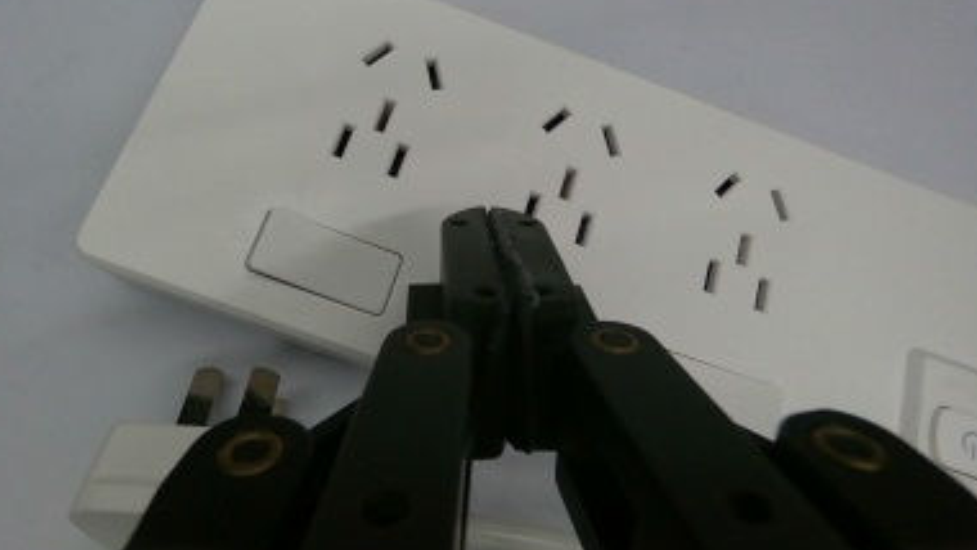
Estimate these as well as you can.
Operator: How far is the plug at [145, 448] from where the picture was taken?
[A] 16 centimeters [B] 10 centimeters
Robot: B
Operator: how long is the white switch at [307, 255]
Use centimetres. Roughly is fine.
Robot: 3 centimeters.
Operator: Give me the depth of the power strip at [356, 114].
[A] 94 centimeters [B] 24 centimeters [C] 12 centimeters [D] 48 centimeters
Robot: C
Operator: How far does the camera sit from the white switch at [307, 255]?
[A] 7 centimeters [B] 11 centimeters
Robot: B
